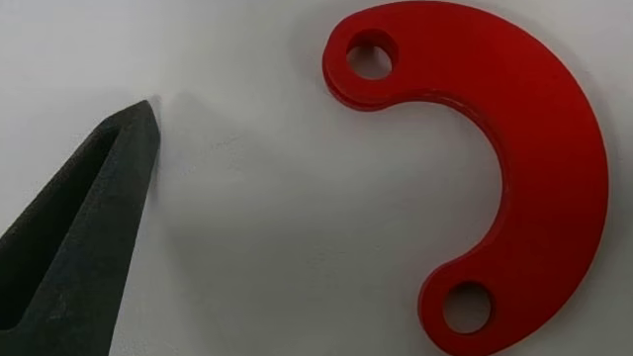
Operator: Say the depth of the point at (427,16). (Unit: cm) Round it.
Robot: Approximately 12 centimeters.
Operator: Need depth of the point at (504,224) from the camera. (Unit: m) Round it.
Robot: About 0.12 meters.
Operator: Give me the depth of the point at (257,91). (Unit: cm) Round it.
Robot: The point at (257,91) sits about 13 centimeters away.
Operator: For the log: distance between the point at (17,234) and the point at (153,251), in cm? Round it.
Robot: Roughly 4 centimeters in a straight line.
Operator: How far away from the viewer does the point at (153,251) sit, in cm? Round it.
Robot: Estimated at 13 centimeters.
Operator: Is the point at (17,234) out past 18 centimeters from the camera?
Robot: no
